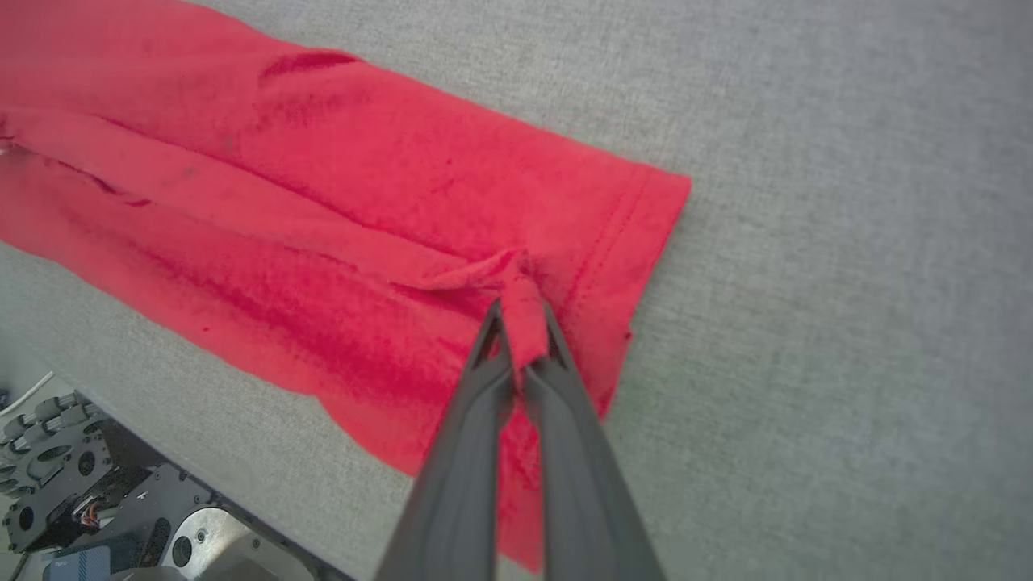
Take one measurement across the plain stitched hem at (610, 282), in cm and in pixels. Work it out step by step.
Physical span ≈ 2.0 cm
Edge pixels: (582, 272), (641, 294)
Span in pixels = √((641 - 582)² + (294 - 272)²) = 63 px
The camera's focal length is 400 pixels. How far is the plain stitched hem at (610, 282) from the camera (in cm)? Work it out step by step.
Distance = focal length × physical span / span in pixels = 400 × 2.0 / 63 = 12.7 cm
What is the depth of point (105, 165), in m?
0.154
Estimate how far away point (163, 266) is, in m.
0.158
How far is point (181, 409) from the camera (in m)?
0.170
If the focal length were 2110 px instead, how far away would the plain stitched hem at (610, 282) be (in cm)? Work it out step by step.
Distance = focal length × physical span / span in pixels = 2110 × 2.0 / 63 = 67.0 cm
